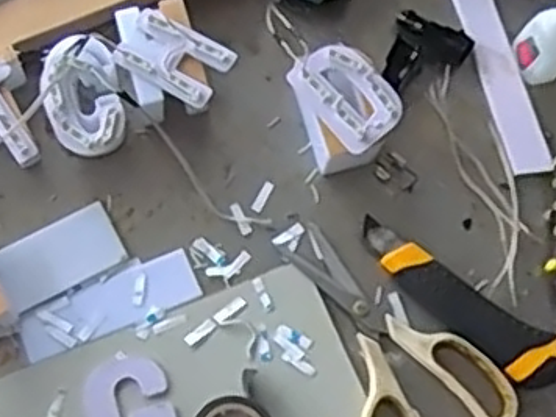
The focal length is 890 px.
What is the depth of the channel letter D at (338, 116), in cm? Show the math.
Endpoints: (327, 45), (367, 163)
True size: about 9.5 cm
Apparent size = sqrt((367 - 327)^2 + (163 - 45)^2) = 125 px
Distance from the camera = focal length * true size / apparent size = 890 * 9.5 / 125 = 67.6 cm
